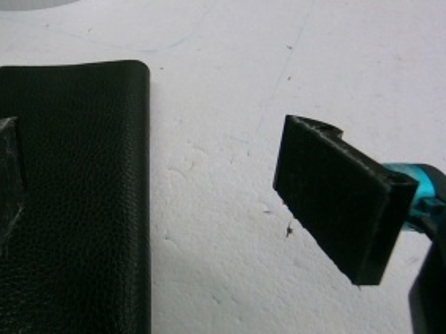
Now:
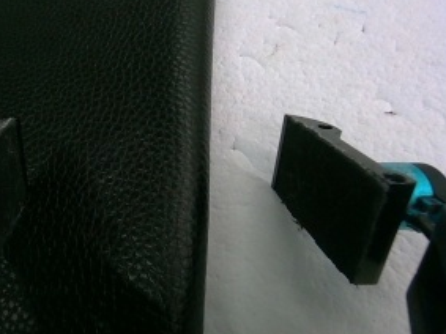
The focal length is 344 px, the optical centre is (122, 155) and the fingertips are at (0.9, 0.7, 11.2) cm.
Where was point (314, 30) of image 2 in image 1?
[217, 153]
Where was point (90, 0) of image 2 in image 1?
[62, 110]
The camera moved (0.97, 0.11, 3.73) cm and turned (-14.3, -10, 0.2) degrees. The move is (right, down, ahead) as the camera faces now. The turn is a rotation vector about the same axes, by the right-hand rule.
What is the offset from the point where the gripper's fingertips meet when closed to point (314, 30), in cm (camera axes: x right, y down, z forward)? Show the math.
Match in image 1: (217, 153)
Lens distortion: small
Corrected for the turn = (217, 153) rotated by (14.3, 10, -0.2) degrees = (290, 61)
Disparity in y = 61 − 30 = 31 px
Pixels from centre = 61 − 155 = -94 px
Depth = (focal length × move down − pixels from centre × move ahead) ÷ disparity = (344 × 0.11 − (-94) × 3.73) ÷ 31 = (37.84 − (-350.62)) ÷ 31 = 388.46 ÷ 31 = 12.5 cm
Right of the camera = (x − centre x) × depth ÷ focal length = (314 − 122) × 12.5 ÷ 344 = 7.0 cm
Down from the camera = (y − centre y) × depth ÷ focal length = (30 − 155) × 12.5 ÷ 344 = -4.5 cm
Offset = (right, down, depth) − fingertips = (7.0, -4.5, 12.5) − (0.9, 0.7, 11.2) = (6.1, -5.2, 1.3) cm
Between the fingers? no
